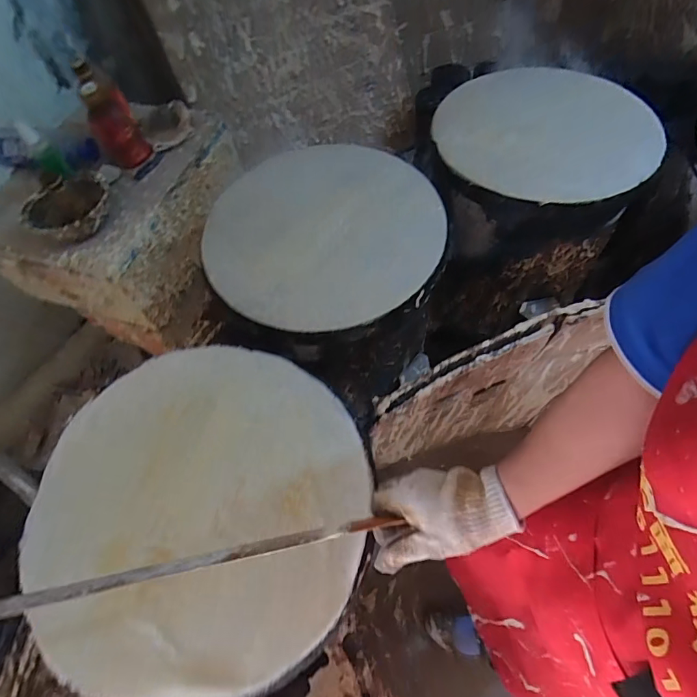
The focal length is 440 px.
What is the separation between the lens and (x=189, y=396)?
56.5cm

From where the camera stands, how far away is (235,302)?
2.123 feet

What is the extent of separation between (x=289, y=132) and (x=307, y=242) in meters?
0.79

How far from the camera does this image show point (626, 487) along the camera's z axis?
377 mm

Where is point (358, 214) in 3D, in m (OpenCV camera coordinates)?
(0.016, -0.219, 0.711)

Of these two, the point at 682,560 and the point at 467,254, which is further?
the point at 467,254

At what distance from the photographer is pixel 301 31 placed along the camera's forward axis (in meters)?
1.18

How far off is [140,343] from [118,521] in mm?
587

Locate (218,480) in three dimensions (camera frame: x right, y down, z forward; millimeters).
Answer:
(-152, 154, 509)

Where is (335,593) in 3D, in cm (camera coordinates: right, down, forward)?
(-1.3, 25.8, 45.7)

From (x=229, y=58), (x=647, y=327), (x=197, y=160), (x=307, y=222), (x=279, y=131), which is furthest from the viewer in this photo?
(x=279, y=131)

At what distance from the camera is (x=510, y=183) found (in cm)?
73.2

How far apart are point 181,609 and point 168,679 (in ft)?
0.19

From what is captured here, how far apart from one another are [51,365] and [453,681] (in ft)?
4.83

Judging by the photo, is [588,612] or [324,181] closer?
[588,612]

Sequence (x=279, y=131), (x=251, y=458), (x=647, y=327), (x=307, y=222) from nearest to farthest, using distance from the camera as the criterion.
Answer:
(x=647, y=327) < (x=251, y=458) < (x=307, y=222) < (x=279, y=131)

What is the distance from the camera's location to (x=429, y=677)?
1112mm

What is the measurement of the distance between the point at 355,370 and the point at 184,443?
324 millimetres

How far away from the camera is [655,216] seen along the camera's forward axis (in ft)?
2.90

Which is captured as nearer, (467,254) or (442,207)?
(442,207)

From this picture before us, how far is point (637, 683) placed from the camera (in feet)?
1.03

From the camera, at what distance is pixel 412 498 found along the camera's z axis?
41.2 centimetres

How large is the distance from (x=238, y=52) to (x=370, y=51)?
14.69 inches
